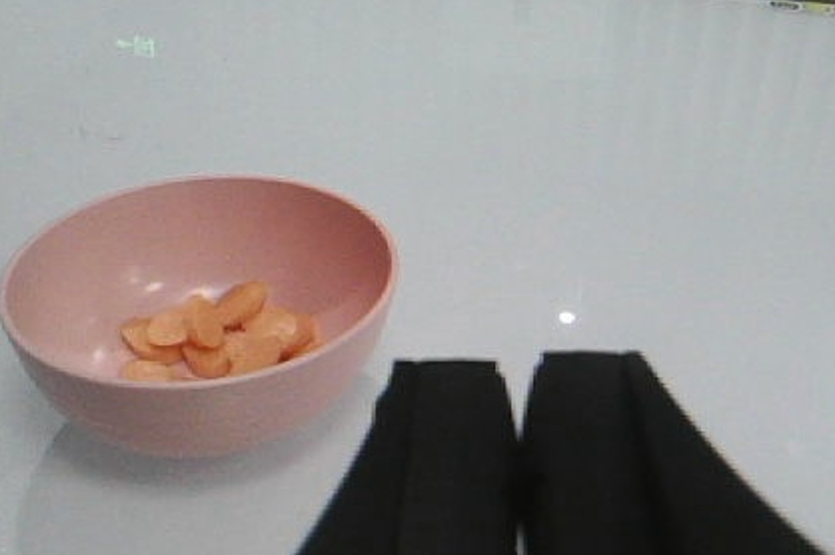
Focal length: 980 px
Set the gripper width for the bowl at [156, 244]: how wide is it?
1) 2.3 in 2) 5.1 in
2) 5.1 in
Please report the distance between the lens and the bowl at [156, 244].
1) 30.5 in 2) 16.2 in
2) 16.2 in
